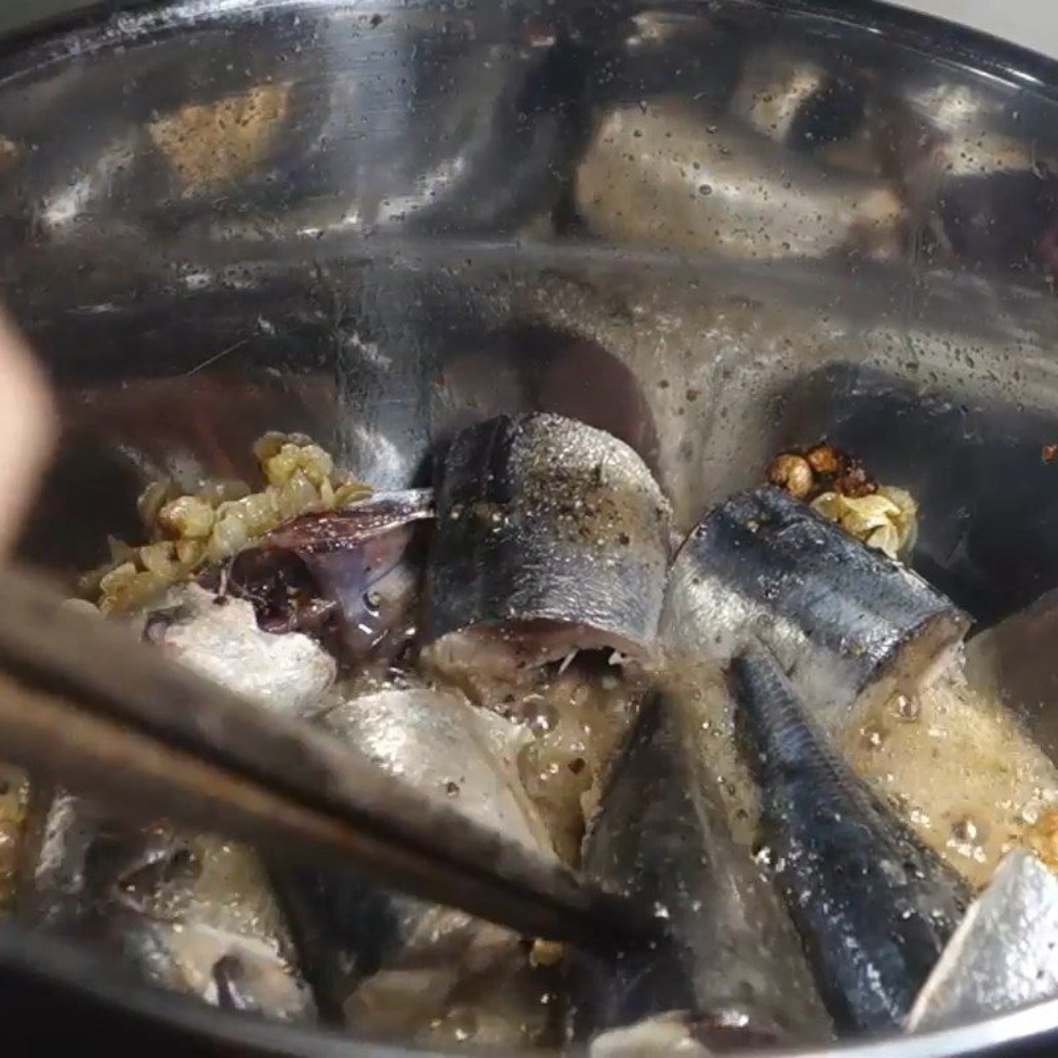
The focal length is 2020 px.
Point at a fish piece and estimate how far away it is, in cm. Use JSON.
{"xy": [843, 860], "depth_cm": 38.8}
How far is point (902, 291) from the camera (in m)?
0.473
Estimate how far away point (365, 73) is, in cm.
45.4
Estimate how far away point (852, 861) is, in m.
0.387
